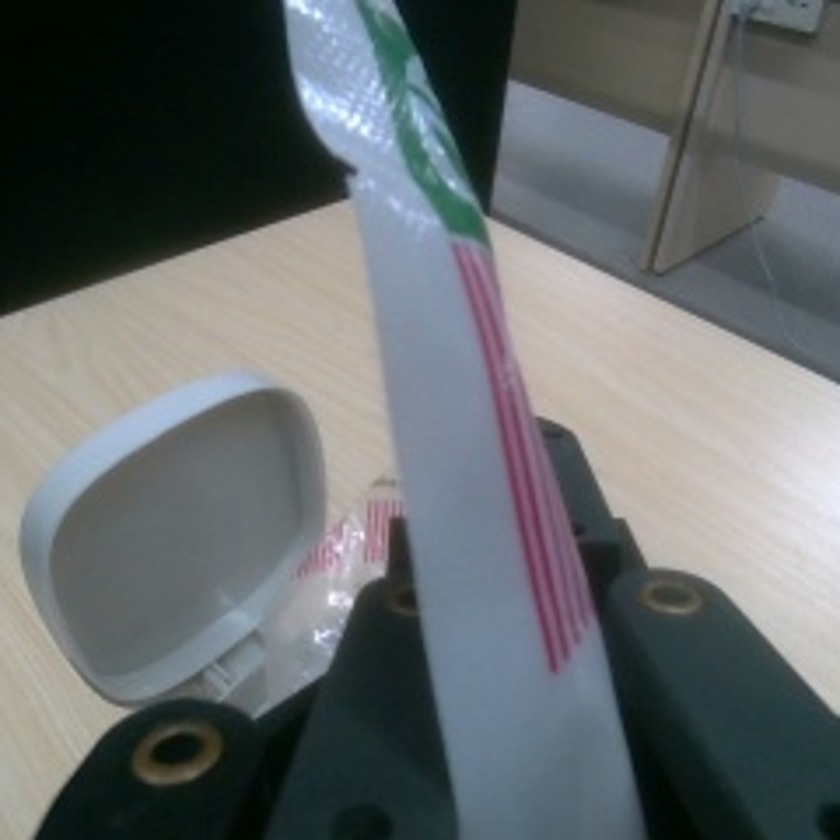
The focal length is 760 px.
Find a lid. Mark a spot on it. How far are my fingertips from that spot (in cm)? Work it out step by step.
Where the fingertips would meet: pixel (486, 464), depth ≈ 11.2 cm
Lid: pixel (173, 526), depth ≈ 17.4 cm
Forward = object depth - fingertip depth = 17.4 - 11.2 = 6.2 cm
Right of the fingertips ≈ -6.7 cm
Down from the fingertips ≈ 1.8 cm
Distance = √(forward² + right² + down²) = √(6.2² + (-6.7)² + 1.8²) = 9.3 cm
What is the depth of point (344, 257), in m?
0.57
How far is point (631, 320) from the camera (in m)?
0.53
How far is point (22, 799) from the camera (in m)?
0.27
